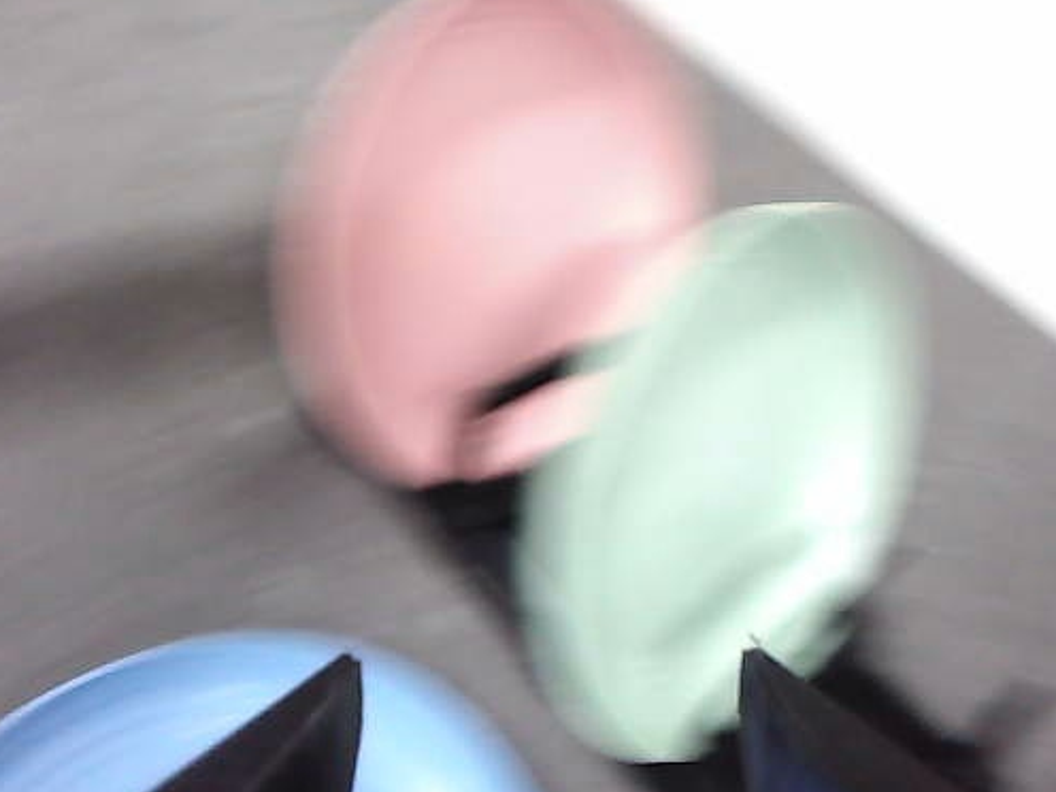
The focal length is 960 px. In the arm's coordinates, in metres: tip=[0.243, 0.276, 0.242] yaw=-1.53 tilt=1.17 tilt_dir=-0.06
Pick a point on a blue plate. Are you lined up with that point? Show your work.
Blue plate: pixel (118, 746)
Spot straight below the gripper: below the image
Error right in the image ≈ -0.096 m
Error up in the image ≈ 0.090 m
Image right, in the arm's axes = (cos(yaw), sin(yaw)) = (cos(-1.53), sin(-1.53)) = (0.041, -0.999)
Image up, in the arm's axes = (-sin(yaw), cos(yaw)) = (0.999, 0.041)
Move = error right · image right + error up · image up = -0.096 · (0.041, -0.999) + 0.090 · (0.999, 0.041) = (0.086, 0.100) m
Target = tip + move = (0.243, 0.276) + (0.086, 0.100) = (0.329, 0.376) m
Distance to move = √(0.086² + 0.100²) = 0.132 m
Lined up (within 0.02 m)? 0.132 ≥ 0.02, so no
